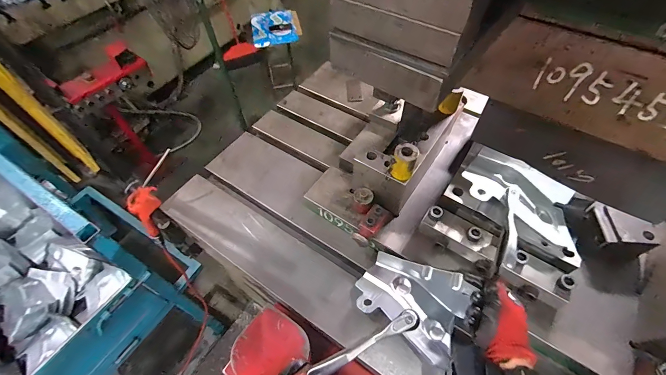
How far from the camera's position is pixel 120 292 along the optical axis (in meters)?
0.730

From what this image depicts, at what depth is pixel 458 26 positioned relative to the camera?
0.155m

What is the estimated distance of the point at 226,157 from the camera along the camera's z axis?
763mm

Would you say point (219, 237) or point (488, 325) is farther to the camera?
point (219, 237)

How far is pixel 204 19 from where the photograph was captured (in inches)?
58.18

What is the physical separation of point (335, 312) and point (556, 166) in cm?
41.8

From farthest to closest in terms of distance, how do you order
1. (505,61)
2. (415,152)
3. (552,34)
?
(415,152)
(505,61)
(552,34)

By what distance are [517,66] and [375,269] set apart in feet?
1.407

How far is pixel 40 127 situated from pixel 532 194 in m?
0.831

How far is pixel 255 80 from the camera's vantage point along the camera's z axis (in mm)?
2140

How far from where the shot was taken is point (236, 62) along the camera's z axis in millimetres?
2012

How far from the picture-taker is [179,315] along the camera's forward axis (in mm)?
1231

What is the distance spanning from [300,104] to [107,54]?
1.062m

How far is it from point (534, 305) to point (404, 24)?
52.8 cm

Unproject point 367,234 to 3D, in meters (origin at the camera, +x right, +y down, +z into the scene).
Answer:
(0.065, 0.089, 0.592)

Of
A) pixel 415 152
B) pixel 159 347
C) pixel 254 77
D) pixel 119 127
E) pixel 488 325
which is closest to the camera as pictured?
pixel 488 325

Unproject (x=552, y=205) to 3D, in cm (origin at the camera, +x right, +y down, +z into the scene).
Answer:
(40.2, 3.3, 57.1)

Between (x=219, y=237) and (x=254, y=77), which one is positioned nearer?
(x=219, y=237)

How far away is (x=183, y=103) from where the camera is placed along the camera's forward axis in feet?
6.526

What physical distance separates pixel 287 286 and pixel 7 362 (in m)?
0.740

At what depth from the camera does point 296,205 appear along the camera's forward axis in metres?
0.689

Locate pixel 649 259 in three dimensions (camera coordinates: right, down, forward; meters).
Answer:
(0.564, 0.128, 0.557)

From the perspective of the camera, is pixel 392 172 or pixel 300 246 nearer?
pixel 392 172
